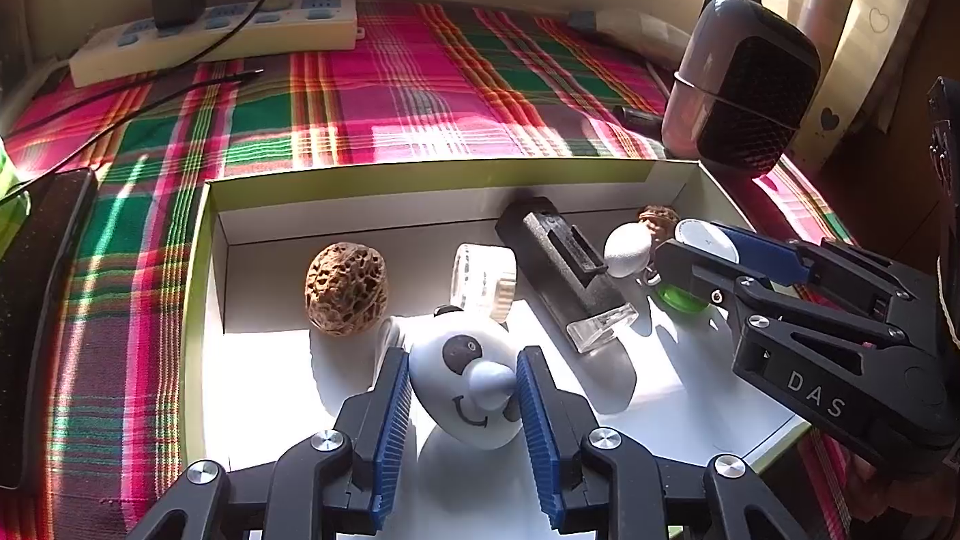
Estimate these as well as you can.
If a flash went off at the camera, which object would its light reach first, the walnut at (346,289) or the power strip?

the walnut

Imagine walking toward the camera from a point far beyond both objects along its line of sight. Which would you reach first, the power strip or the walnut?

the power strip

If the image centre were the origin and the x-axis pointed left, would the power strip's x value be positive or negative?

positive

